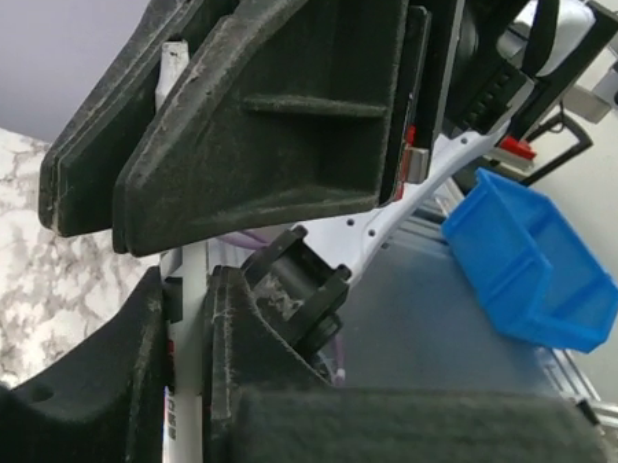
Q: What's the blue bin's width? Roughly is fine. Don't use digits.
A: ten inches
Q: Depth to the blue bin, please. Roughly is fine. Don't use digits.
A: thirty-two inches
